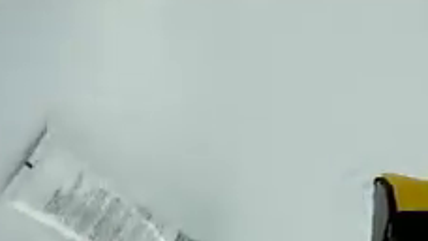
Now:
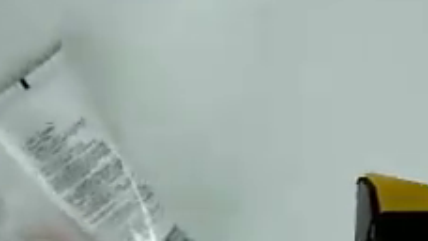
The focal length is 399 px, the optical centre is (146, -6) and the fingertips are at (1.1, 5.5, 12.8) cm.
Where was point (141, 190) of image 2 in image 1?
[141, 212]
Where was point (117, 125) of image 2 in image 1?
[109, 173]
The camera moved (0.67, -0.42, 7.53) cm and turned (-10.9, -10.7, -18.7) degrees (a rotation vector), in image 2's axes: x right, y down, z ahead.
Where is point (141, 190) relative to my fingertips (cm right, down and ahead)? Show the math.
Match in image 1: (141, 212)
Lens distortion: too large to triangulate
Estimated depth: about 21.2 cm
Right of the camera: about -0.3 cm
Down from the camera: about 11.4 cm
Offset = (right, down, depth) - fingertips = (-0.3, 11.4, 21.2) - (1.1, 5.5, 12.8) = (-1.4, 5.9, 8.4) cm
If I closed now, would that point be between the fingertips? no
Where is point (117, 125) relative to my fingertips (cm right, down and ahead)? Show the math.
Match in image 1: (109, 173)
Lens distortion: too large to triangulate
Estimated depth: about 21.3 cm
Right of the camera: about -1.6 cm
Down from the camera: about 7.3 cm
Offset = (right, down, depth) - fingertips = (-1.6, 7.3, 21.3) - (1.1, 5.5, 12.8) = (-2.7, 1.8, 8.5) cm
If I closed now, would that point be between the fingertips? no
